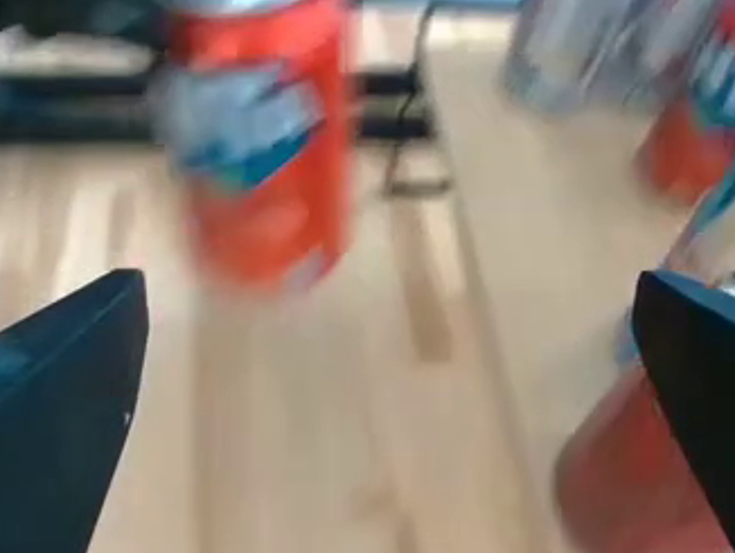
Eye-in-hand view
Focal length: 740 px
[request] How much do the fingers need to go left or right to get in line with the held can @ x=267, y=100 in inches? Tell me briefly.
[reply] Approximately 1.3 inches to the left.
[request] What is the projected distance from the fingertips to the held can @ x=267, y=100 along the approach direction in inches? Tell me briefly.
[reply] Approximately 4.6 inches.
